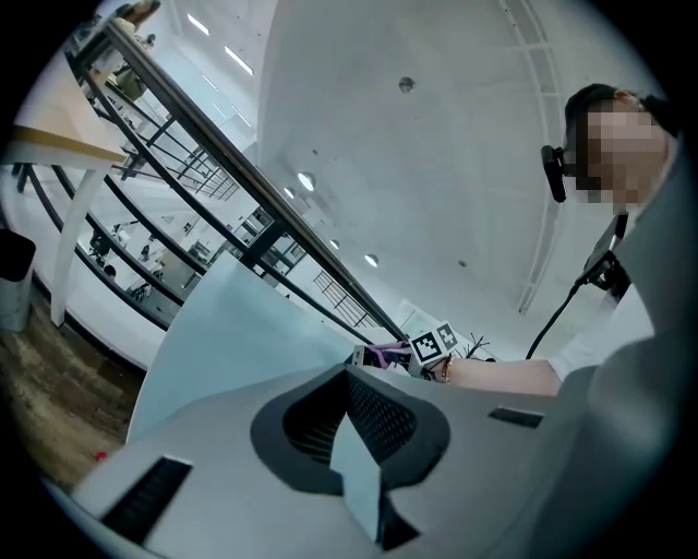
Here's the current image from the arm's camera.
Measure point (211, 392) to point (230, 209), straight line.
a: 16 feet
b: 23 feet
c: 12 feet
b: 23 feet
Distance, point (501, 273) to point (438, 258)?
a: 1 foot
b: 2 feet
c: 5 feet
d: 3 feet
c: 5 feet
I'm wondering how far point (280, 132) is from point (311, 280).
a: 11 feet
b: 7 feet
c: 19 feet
c: 19 feet
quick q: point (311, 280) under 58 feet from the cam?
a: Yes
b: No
a: Yes
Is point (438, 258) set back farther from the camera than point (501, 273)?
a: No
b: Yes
b: Yes
